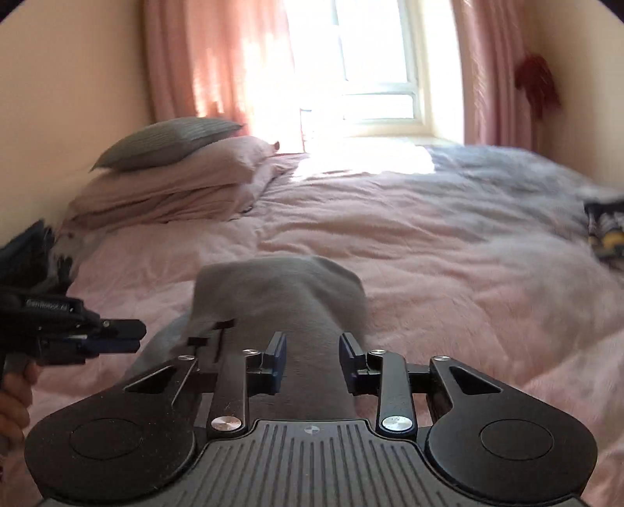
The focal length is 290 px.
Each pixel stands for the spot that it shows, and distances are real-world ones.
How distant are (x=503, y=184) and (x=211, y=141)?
0.891 metres

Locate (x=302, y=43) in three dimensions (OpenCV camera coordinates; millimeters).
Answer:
(-30, -1817, 1801)

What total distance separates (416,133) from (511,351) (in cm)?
249.2

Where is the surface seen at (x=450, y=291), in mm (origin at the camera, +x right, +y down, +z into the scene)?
(167, 23, 310)

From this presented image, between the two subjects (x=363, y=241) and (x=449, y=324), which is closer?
(x=449, y=324)

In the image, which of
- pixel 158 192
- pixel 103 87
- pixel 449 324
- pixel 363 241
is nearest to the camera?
pixel 449 324

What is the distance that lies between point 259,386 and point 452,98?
2276 mm

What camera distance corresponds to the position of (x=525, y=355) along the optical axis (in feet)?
0.704

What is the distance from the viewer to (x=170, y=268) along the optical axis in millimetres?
487

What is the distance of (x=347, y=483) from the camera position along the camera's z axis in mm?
42

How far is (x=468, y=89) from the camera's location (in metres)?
1.430

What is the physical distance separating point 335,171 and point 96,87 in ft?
4.970

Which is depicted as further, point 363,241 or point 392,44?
point 392,44

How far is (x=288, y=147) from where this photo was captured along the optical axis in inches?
66.72

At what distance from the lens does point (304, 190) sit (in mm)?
776

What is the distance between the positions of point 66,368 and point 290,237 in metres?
0.419

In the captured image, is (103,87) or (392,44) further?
(392,44)

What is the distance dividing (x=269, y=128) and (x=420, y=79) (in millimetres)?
1475

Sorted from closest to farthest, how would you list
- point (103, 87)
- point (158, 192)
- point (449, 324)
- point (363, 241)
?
point (449, 324) < point (363, 241) < point (158, 192) < point (103, 87)

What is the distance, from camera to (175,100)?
5.172ft

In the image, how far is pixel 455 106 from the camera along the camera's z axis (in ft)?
5.322

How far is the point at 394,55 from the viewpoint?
191.0 cm

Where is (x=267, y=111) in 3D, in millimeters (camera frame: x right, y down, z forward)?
(-238, -974, 1569)
